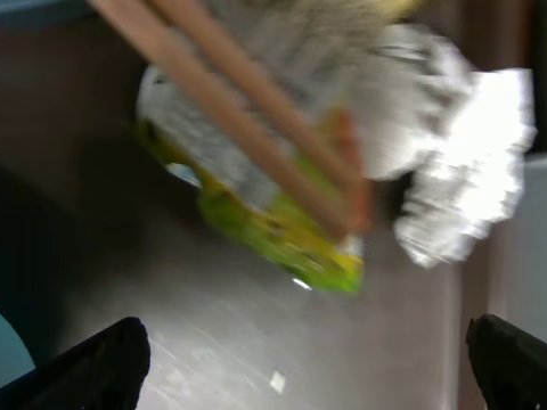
| the spot at pixel column 49, row 205 camera depth | 0.122 m. |
| estimated 3D distance, the spot at pixel column 215, row 177 to the spot at pixel column 193, row 166 | 0.008 m. |
| the spot at pixel column 193, row 166 or the spot at pixel column 155, row 382 in front | The spot at pixel column 193, row 166. |
| nearer the camera, the spot at pixel column 501, row 366 or the spot at pixel column 492, row 188 | The spot at pixel column 501, row 366. |
| lens-to-spot at pixel column 215, row 177 distance | 0.109 m. |
| the spot at pixel column 468, row 387 z-depth | 0.158 m. |
